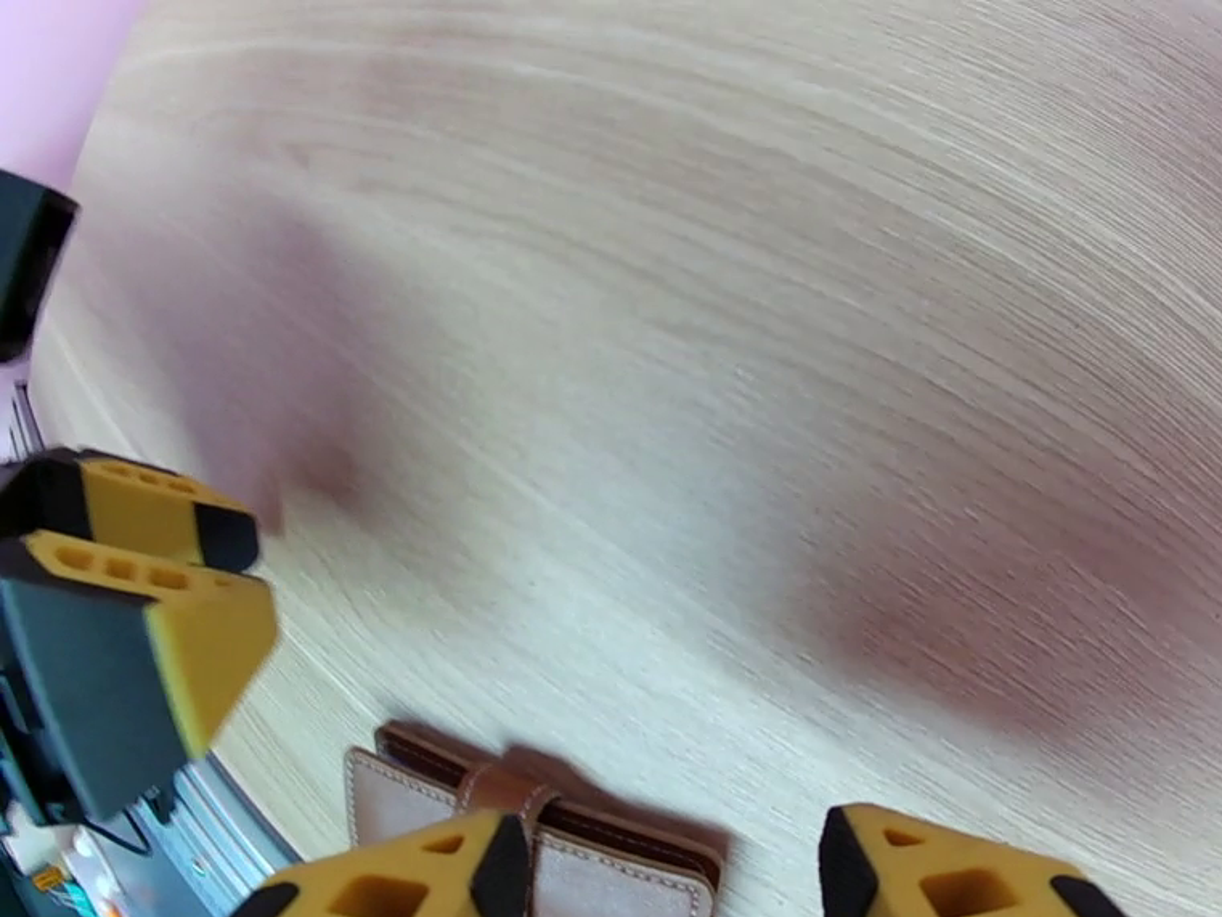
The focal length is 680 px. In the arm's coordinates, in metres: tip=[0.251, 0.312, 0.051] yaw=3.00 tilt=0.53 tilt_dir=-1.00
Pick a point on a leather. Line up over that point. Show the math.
Leather: pixel (617, 909)
Spot straight below the gripper: (762, 727)
Offset right in the image ≈ -0.028 m
Offset up in the image ≈ -0.046 m
Image right, in the arm's axes = (cos(yaw), sin(yaw)) = (cos(3.00), sin(3.00)) = (-0.990, 0.141)
Image up, in the arm's axes = (-sin(yaw), cos(yaw)) = (-0.141, -0.990)
Move = offset right × image right + offset up × image up = -0.028 × (-0.990, 0.141) + (-0.046) × (-0.141, -0.990) = (0.034, 0.042) m
Goal = tip + move = (0.251, 0.312) + (0.034, 0.042) = (0.285, 0.354) m
Length of the move = √(0.034² + 0.042²) = 0.054 m
Lined up to begin with (within 0.02 m)? 0.054 ≥ 0.02, so no
